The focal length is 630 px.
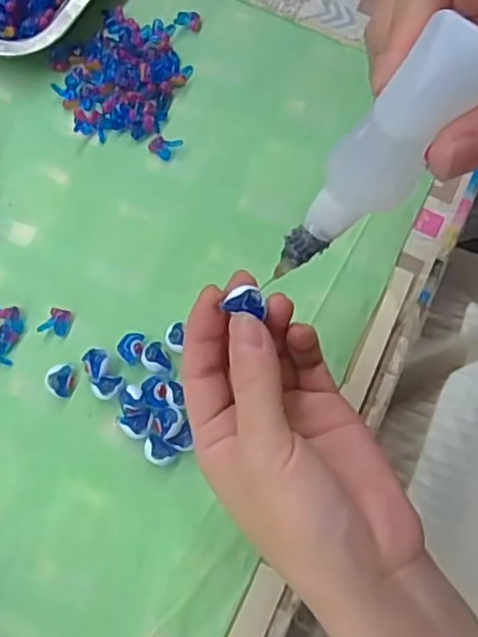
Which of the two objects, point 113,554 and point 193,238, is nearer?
point 113,554

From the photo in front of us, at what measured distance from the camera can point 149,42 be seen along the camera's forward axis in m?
0.363

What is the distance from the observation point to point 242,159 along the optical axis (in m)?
0.360

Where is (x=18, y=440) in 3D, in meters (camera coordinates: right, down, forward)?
(-0.113, 0.062, 0.314)

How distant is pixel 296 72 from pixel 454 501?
25.8cm

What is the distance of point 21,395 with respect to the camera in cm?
31.9

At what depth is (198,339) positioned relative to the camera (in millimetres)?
258

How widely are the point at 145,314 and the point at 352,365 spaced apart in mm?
109

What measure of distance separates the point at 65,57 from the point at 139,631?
12.27 inches

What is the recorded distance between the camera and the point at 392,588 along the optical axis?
0.240 metres

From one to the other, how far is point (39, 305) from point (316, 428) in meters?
0.156

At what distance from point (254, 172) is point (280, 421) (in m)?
0.166

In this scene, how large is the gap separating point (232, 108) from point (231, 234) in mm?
81

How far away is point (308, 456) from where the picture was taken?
243mm

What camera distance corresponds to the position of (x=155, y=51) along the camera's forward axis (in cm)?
36.1

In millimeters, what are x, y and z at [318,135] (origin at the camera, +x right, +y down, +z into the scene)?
(44, -106, 370)

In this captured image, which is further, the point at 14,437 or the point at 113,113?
the point at 113,113

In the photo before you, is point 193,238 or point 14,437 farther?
point 193,238

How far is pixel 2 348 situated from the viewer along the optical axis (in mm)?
320

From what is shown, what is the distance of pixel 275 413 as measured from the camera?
244 mm

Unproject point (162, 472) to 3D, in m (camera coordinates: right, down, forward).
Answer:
(-0.039, 0.074, 0.317)
